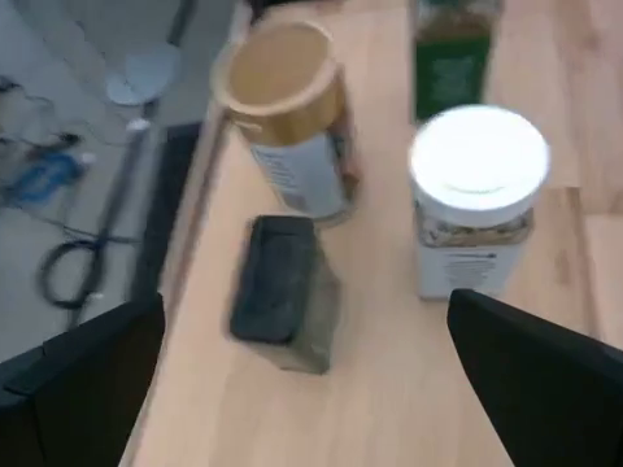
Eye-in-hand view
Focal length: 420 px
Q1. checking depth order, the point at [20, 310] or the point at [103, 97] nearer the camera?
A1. That's the point at [20, 310].

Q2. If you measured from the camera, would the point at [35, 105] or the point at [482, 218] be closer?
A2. Going with the point at [482, 218].

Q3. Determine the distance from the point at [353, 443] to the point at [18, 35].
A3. The distance is about 321 cm.

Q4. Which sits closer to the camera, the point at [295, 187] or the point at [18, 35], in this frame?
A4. The point at [295, 187] is closer to the camera.

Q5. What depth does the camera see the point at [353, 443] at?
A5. That's 21 cm.

